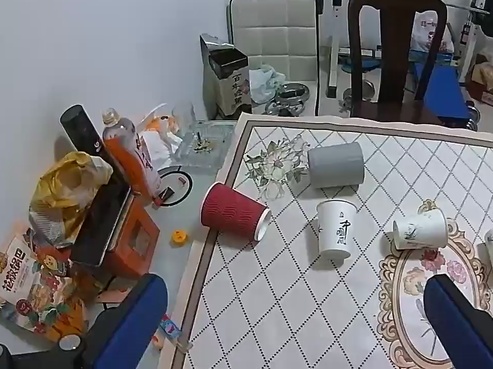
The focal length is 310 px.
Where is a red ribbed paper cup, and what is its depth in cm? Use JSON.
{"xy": [227, 210], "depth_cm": 53.9}
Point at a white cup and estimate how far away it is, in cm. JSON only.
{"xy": [335, 215], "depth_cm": 52.8}
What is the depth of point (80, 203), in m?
0.471
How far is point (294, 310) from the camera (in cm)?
48.9
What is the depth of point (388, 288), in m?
0.502
